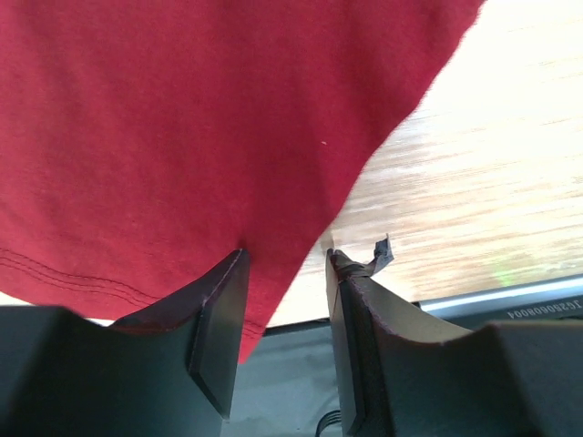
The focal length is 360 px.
- Can you measure point [552, 285] to the red shirt at [200, 118] in centimeters? Answer in a sentence.
- I get 17 cm.
- camera-to-point [340, 198] minus camera-to-point [301, 40] in centimeters? Answer in a sentence.
- My estimate is 3 cm.
- What is the depth value of the red shirt at [200, 118] in centimeters? Tell me briefly.
- Maybe 12 cm.
- Where along the depth axis is point [340, 86], counting from the camera in centimeters? Tell me briefly.
- Maybe 12 cm.
- Compute the depth of point [550, 82] in camera coordinates. Answer in centimeters. Tell me briefly.
- Depth: 12 cm.
